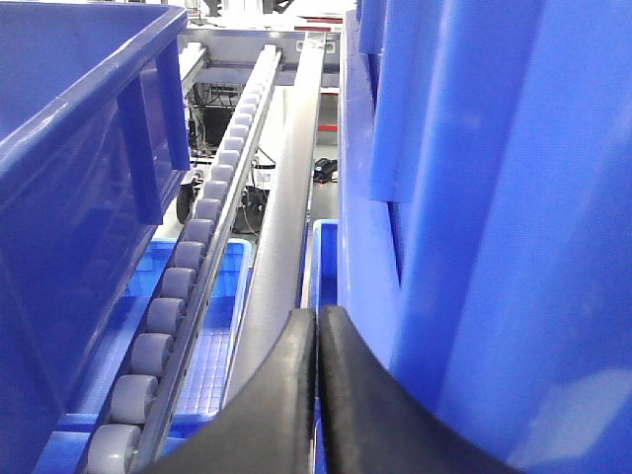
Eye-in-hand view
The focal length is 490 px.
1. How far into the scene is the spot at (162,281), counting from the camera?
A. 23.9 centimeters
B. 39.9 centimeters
B. 39.9 centimeters
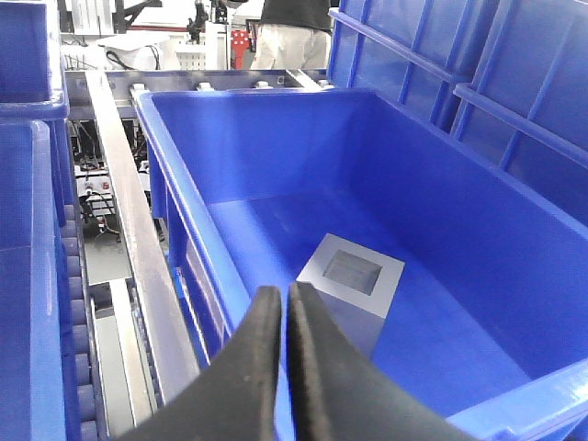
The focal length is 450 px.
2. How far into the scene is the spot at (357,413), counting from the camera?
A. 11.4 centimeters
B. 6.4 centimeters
B. 6.4 centimeters
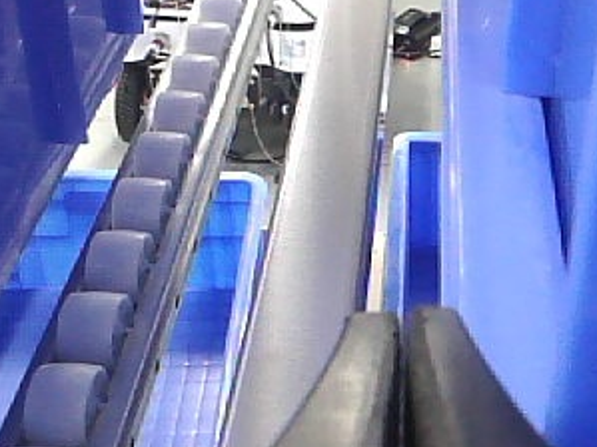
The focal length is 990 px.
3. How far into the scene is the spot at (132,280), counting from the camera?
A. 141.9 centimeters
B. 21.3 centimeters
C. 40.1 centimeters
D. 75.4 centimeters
C. 40.1 centimeters
